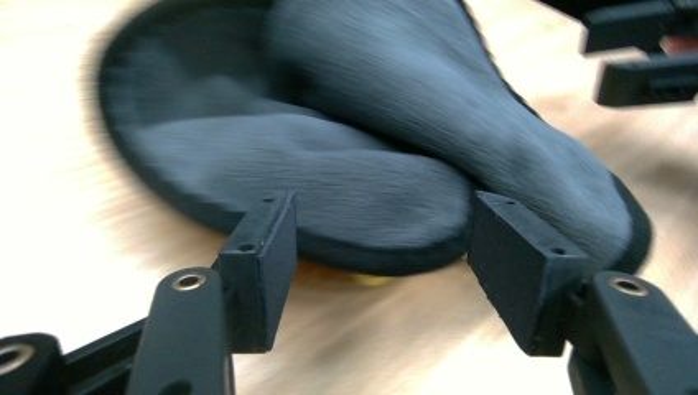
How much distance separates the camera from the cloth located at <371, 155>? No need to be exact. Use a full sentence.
The scene depth at the cloth located at <371, 155> is 114 mm.
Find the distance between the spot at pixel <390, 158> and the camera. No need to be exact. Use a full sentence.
As far as I can tell, the spot at pixel <390, 158> is 115 mm from the camera.
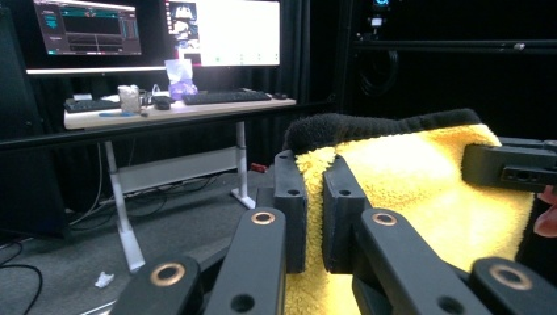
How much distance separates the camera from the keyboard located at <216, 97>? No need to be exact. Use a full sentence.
The scene depth at the keyboard located at <216, 97> is 1396 mm.
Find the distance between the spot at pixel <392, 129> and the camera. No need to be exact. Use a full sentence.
As far as I can tell, the spot at pixel <392, 129> is 147 mm from the camera.
